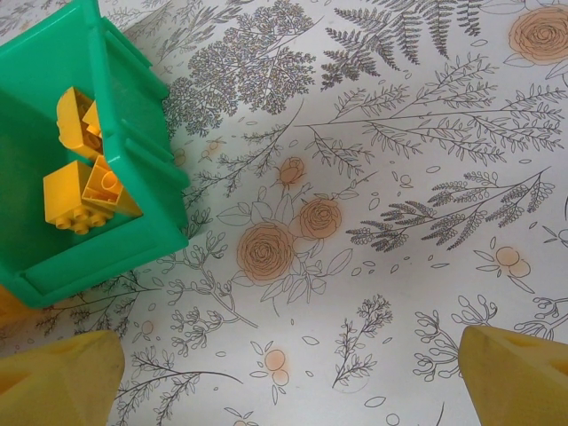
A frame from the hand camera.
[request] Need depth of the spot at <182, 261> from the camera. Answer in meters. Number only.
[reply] 0.240
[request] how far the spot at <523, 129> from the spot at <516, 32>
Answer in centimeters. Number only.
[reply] 6.7
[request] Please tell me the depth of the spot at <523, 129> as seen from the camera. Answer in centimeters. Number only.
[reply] 19.4
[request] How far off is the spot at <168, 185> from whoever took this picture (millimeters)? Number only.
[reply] 230
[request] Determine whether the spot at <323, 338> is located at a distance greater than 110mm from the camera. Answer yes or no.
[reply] Yes
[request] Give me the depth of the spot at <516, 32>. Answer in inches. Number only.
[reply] 8.3
